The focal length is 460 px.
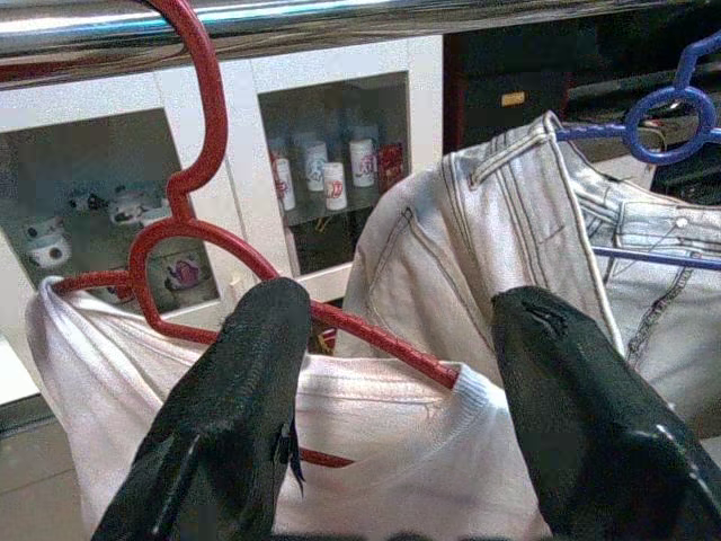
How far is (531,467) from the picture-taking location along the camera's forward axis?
3.20 inches

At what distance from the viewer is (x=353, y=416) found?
0.546ft

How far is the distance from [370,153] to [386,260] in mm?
578

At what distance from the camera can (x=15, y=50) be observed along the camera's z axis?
11.9 cm

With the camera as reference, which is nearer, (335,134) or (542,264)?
(542,264)

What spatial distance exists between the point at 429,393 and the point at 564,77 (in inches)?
35.01

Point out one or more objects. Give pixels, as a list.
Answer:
- red hanger [187, 216]

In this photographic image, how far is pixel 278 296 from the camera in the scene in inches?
3.56

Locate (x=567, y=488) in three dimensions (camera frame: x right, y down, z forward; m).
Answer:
(0.031, 0.034, 0.070)

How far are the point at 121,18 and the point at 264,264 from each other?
7.9cm

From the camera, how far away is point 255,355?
7.1cm

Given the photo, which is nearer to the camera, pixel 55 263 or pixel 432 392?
pixel 432 392

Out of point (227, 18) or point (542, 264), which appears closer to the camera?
point (227, 18)

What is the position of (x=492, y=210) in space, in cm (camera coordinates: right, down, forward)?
(7.1, -3.3, 25.8)

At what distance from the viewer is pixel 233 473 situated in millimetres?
63

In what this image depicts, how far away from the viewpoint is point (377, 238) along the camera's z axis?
324 mm

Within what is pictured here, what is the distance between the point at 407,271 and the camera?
0.306 meters

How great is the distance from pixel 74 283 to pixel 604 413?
0.642ft
